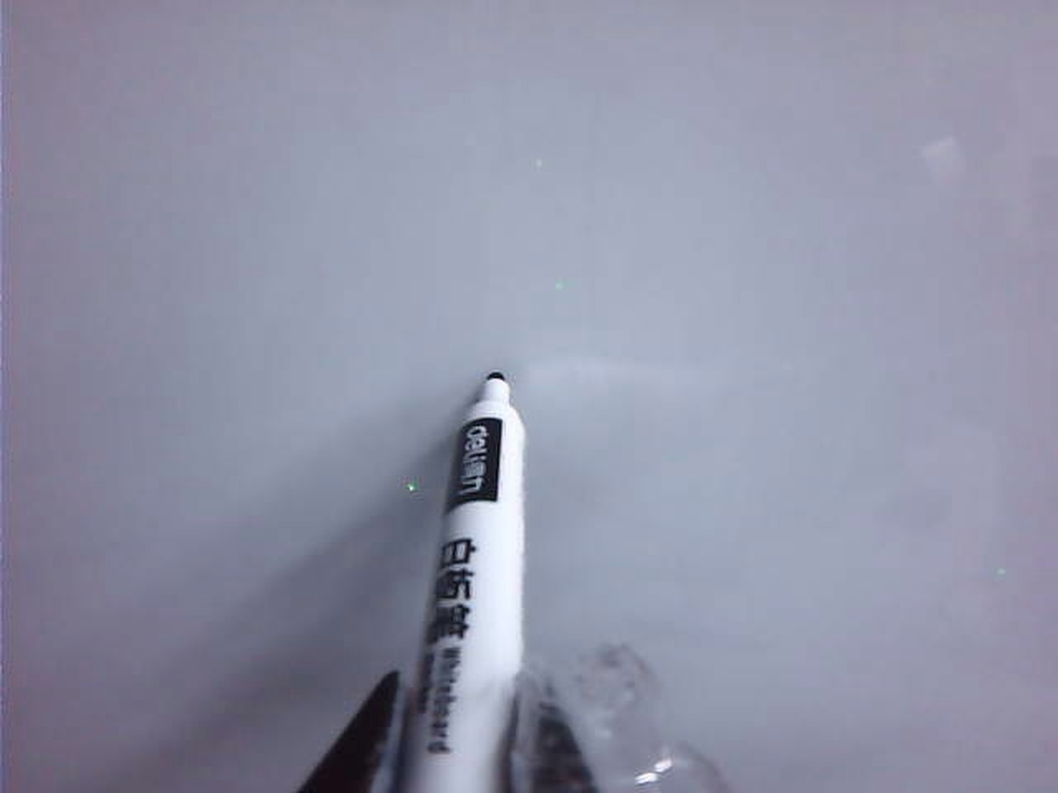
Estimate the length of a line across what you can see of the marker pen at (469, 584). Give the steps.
Physical span ≈ 1.3 cm
Edge pixels: (434, 580), (521, 591)
Apparent span = √((521 − 434)² + (591 − 580)²) = 88 px
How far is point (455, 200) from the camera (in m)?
0.17
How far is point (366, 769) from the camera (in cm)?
7.9
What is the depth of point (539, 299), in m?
0.17
